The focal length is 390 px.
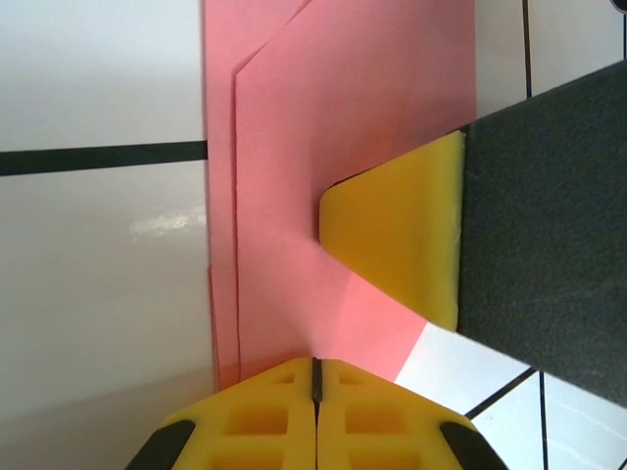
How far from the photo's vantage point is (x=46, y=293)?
0.067m

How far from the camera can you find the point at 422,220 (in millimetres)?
70

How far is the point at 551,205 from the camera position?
61mm

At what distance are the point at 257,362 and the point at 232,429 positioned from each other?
22 millimetres

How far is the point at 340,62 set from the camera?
0.329 ft

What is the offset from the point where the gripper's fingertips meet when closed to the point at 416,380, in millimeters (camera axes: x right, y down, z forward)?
(32, 12, 30)

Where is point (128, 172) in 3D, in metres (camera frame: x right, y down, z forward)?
(-0.035, -0.012, 0.074)

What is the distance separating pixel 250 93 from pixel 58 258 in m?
0.051

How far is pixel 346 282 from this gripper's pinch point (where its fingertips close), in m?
0.026

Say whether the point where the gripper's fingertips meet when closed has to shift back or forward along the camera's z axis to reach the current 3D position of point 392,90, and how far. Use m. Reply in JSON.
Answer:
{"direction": "forward", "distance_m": 0.018}

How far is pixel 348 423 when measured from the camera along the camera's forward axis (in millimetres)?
70

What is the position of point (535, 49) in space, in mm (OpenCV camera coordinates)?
(89, -75, 153)

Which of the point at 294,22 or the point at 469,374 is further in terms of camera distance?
the point at 469,374

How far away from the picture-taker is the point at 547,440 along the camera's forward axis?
0.577ft

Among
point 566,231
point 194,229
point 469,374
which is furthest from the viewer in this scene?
point 469,374

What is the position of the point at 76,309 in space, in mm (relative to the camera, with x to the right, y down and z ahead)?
(-43, 13, 70)

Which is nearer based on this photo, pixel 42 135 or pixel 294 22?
pixel 42 135

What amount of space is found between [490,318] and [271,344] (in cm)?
5.0

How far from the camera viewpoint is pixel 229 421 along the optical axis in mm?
69

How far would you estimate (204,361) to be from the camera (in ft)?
0.276

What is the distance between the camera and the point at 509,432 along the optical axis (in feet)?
0.517

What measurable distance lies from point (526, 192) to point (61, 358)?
3.36 inches

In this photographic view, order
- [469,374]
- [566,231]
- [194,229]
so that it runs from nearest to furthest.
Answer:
1. [566,231]
2. [194,229]
3. [469,374]

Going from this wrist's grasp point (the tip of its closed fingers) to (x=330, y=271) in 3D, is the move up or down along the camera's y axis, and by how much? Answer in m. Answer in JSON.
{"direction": "up", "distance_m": 0.025}

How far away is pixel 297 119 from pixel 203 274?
0.043m

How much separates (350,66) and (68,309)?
0.086 m

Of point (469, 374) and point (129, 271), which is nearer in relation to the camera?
point (129, 271)
